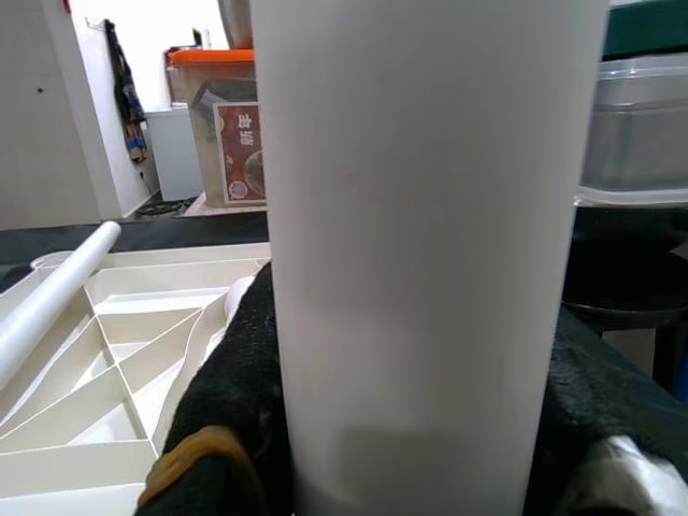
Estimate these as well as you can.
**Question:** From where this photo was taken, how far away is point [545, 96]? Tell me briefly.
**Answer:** The distance between the lens and point [545, 96] is 5.2 cm.

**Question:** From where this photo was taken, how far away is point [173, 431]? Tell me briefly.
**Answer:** The distance between the lens and point [173, 431] is 6.2 cm.

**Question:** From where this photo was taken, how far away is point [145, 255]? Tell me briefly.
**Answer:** The distance between the lens and point [145, 255] is 54.2 cm.

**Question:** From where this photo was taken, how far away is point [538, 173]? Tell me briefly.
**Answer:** The distance between the lens and point [538, 173] is 5.6 cm.

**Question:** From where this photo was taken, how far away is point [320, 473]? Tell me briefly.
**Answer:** The distance between the lens and point [320, 473] is 5.8 cm.

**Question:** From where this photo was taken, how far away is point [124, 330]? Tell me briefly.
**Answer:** The distance between the lens and point [124, 330] is 40.1 cm.

